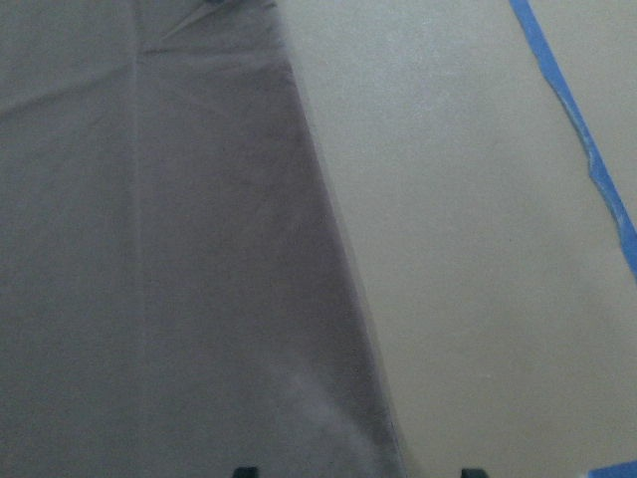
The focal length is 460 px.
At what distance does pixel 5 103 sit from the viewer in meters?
0.346

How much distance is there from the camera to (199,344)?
0.267 meters

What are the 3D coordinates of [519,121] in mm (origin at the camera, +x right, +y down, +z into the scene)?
(114, -66, 262)

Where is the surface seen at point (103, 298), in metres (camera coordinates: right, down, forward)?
(-0.135, 0.038, 0.287)

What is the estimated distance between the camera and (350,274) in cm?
26.0

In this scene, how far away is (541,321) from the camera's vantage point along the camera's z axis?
23.4 centimetres

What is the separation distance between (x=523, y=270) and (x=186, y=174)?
8.22 inches

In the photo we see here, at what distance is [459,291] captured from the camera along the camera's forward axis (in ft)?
0.806

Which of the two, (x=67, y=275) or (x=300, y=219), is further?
(x=67, y=275)

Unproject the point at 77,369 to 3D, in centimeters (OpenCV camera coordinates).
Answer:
(-14.7, 8.0, 27.8)

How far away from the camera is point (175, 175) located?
299 mm

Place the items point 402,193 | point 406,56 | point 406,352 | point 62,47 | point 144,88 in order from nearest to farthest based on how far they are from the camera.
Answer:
point 406,352, point 402,193, point 406,56, point 144,88, point 62,47

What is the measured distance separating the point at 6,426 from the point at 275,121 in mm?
249

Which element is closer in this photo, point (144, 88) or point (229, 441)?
point (229, 441)

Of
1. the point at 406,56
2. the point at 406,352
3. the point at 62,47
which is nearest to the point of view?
the point at 406,352

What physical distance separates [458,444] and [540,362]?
0.058 metres

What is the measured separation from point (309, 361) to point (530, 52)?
0.727ft

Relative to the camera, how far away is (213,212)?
0.287m

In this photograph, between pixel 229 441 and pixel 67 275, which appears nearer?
pixel 229 441

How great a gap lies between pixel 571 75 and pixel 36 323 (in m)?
0.357

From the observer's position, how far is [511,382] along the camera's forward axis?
0.753 ft

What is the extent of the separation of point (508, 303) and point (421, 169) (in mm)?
88

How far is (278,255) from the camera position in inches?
10.68
